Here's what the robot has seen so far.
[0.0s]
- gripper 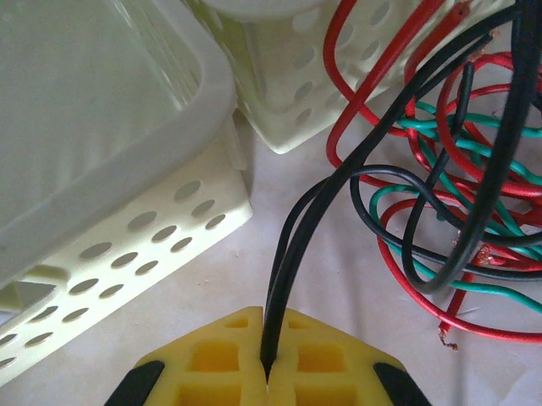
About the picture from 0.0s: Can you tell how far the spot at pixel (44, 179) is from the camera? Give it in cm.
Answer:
16.3 cm
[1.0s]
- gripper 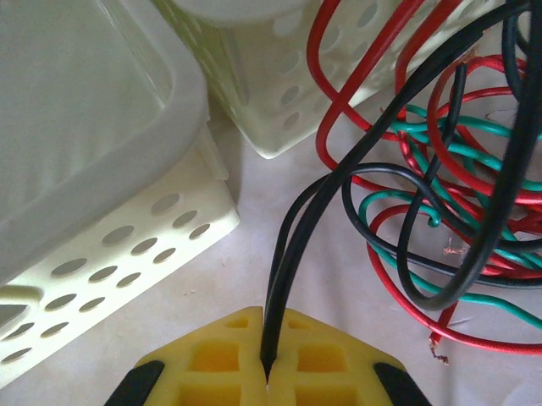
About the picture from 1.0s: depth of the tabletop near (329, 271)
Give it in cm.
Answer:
12.8 cm
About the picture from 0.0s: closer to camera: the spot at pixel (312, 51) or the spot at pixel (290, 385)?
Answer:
The spot at pixel (290, 385)
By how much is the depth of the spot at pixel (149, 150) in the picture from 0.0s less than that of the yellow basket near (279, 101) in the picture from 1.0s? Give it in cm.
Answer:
5.0 cm
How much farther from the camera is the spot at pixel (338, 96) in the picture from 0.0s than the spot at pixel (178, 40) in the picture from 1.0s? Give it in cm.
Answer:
6.7 cm
